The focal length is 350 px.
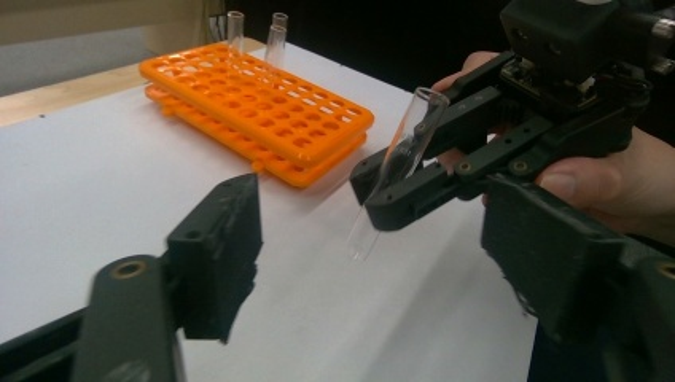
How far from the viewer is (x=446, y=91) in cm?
18.8

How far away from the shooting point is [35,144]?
32.5 centimetres

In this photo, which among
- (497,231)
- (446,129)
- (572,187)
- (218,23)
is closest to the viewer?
(497,231)

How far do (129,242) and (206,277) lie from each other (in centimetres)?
23.3

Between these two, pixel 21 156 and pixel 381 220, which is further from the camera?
pixel 21 156

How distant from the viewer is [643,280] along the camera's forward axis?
2.41 inches

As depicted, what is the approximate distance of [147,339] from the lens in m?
0.051

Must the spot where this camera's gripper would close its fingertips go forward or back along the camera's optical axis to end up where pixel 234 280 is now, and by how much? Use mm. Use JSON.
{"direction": "back", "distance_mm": 31}

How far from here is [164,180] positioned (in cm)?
31.6

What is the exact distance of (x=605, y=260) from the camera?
68 millimetres

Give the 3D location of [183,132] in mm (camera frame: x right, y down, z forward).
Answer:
(-167, -64, 375)

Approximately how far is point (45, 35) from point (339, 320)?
5.235 feet

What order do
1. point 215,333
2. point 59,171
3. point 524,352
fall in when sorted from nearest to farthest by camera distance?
point 215,333 < point 524,352 < point 59,171

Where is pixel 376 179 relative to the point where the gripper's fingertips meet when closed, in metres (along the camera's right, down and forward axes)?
(0.010, -0.008, 0.063)

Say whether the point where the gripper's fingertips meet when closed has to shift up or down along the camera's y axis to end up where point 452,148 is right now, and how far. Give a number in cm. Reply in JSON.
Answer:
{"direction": "up", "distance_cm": 2.5}

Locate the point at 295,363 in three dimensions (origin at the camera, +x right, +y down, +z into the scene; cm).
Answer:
(-2.6, 10.8, 21.5)

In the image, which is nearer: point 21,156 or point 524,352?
point 524,352

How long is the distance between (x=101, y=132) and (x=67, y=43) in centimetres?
214.7

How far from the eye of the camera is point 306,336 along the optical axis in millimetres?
229

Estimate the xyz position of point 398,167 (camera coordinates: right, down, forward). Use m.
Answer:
(0.029, -0.011, 0.162)

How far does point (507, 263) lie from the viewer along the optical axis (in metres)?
0.093

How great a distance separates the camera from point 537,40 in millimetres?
144

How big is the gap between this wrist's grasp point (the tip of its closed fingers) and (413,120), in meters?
0.060

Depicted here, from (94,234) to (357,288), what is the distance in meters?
0.204

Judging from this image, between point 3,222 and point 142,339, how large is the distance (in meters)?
0.303

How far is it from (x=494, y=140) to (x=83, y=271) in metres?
0.272

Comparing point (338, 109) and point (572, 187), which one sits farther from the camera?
point (338, 109)
